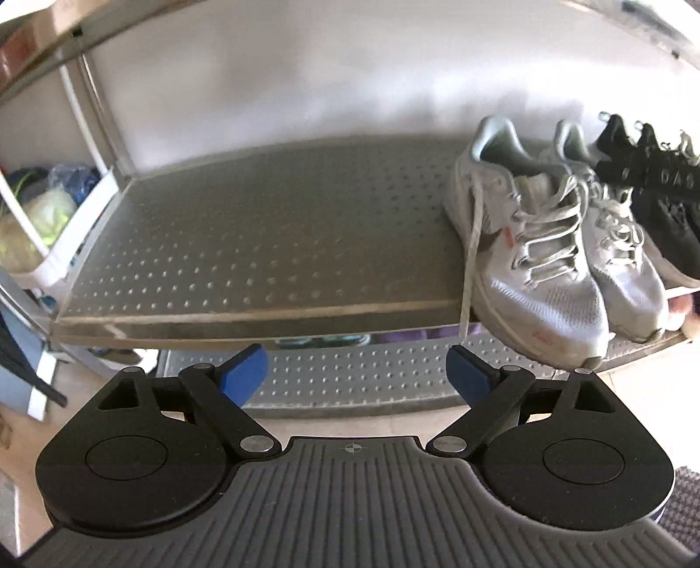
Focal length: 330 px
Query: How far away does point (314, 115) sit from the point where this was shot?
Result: It's about 425 mm away.
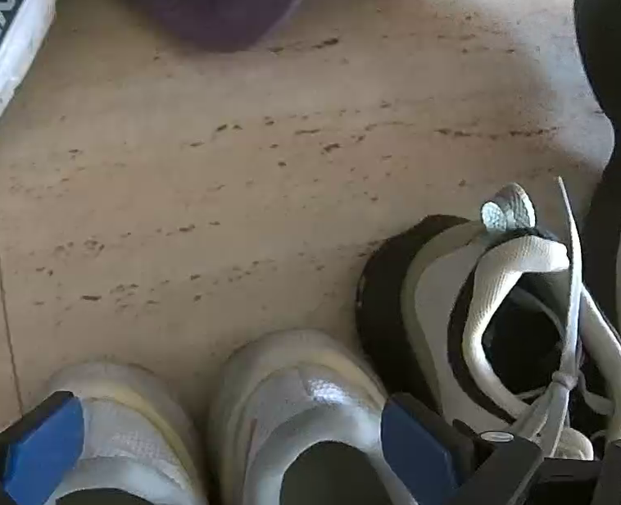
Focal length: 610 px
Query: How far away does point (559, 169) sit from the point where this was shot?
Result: It's about 327 mm away.
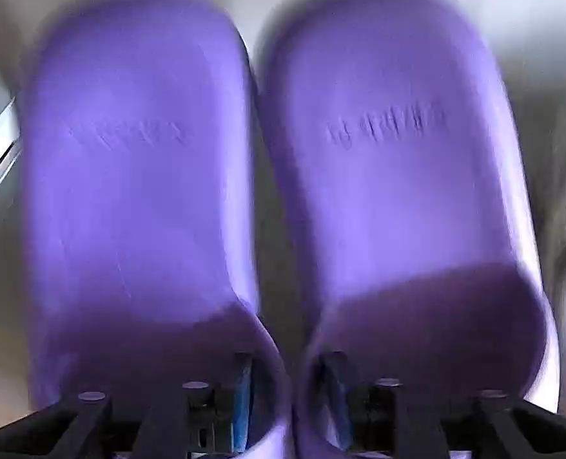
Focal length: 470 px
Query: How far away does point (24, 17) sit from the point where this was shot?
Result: It's about 473 mm away.
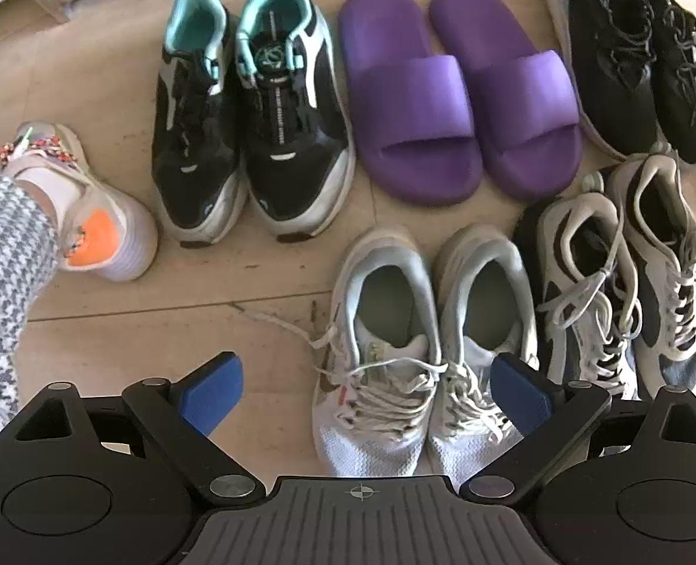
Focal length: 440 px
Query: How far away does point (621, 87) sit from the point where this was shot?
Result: It's about 338 mm away.
